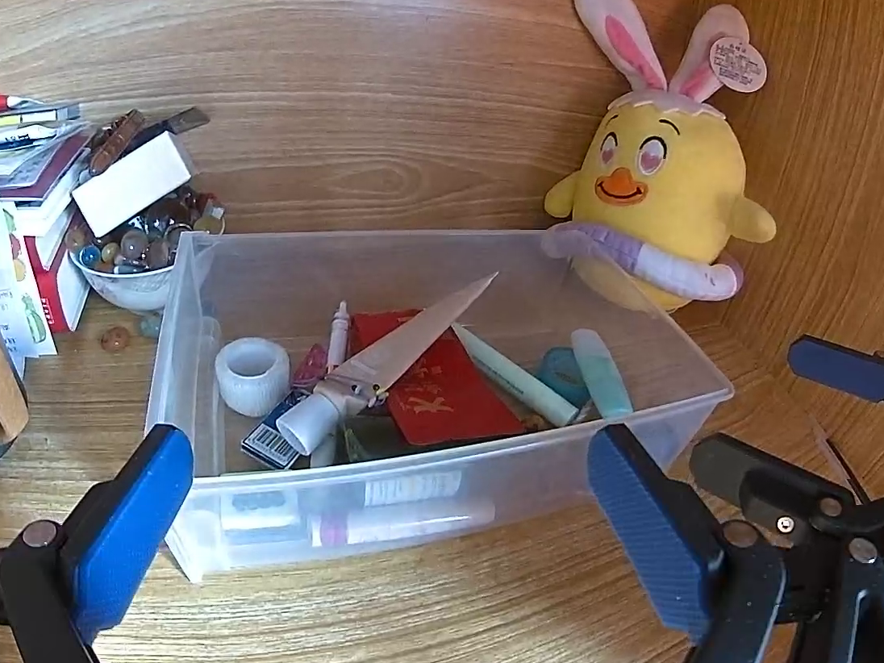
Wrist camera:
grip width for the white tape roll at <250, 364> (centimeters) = 4
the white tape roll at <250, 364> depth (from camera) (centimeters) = 26
